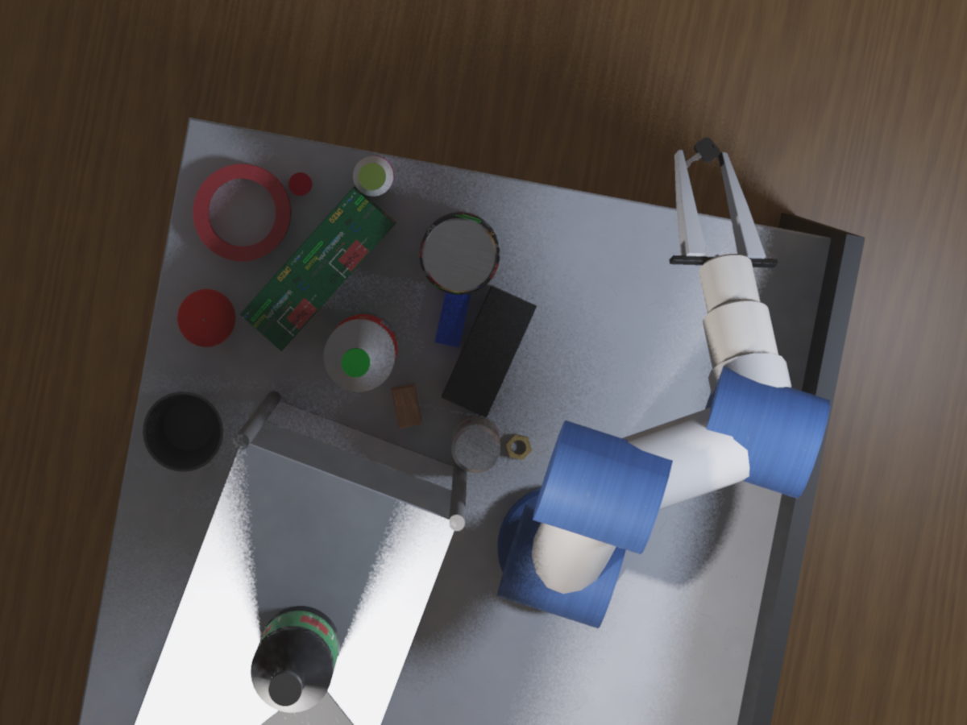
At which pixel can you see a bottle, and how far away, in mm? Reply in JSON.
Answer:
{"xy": [373, 176], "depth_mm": 4247}

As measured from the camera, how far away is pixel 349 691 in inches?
150.00

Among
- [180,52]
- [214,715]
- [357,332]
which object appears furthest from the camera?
[180,52]

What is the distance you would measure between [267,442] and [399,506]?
32.4 cm

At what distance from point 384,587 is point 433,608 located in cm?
60.1

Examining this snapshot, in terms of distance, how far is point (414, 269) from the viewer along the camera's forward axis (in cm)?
437.6

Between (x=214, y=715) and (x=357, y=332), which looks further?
(x=357, y=332)

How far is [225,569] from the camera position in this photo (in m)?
3.802

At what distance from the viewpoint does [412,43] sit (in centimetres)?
511.5

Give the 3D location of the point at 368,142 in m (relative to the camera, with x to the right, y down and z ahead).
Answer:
(-0.150, -0.287, 5.124)

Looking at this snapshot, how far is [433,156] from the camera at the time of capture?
5125 mm

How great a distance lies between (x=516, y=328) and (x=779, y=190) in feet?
2.895

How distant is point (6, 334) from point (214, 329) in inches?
34.61

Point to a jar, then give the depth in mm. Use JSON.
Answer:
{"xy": [459, 253], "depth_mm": 4236}

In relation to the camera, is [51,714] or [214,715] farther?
[51,714]

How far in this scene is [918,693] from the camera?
203.51 inches

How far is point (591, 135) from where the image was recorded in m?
5.123

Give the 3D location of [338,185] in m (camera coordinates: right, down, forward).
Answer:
(-0.162, -0.197, 4.370)

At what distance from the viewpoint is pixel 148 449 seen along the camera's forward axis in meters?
4.302
